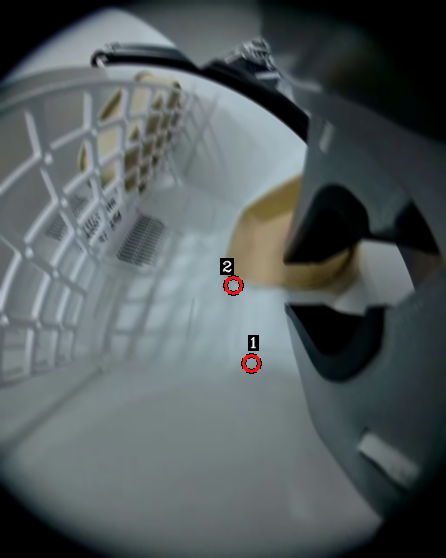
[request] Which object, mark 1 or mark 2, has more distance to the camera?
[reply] mark 2
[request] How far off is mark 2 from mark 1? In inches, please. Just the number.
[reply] 4.7
